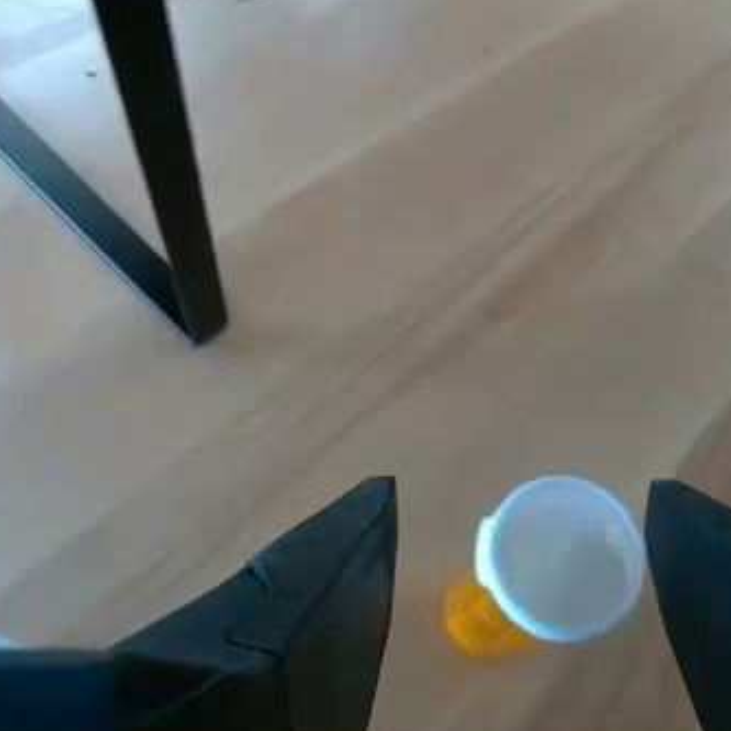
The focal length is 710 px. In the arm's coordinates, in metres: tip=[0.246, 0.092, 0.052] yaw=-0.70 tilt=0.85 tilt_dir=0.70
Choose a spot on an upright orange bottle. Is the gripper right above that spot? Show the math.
Upright orange bottle: at (536, 571)
Going straight down, the gripper lands at: (526, 524)
Offset right in the image: about 0.002 m
Offset up in the image: about -0.007 m
Image right, in the arm's axes = (cos(yaw), sin(yaw)) = (cos(-0.70), sin(-0.70)) = (0.765, -0.644)
Image up, in the arm's axes = (-sin(yaw), cos(yaw)) = (0.644, 0.765)
Move = offset right * image right + offset up * image up = 0.002 * (0.765, -0.644) + (-0.007) * (0.644, 0.765) = (-0.003, -0.007) m
Target = tip + move = (0.246, 0.092) + (-0.003, -0.007) = (0.243, 0.085) m
Length of the move = sqrt((-0.003)^2 + (-0.007)^2) = 0.008 m
Lined up (within 0.02 m)? 0.008 < 0.02, so yes
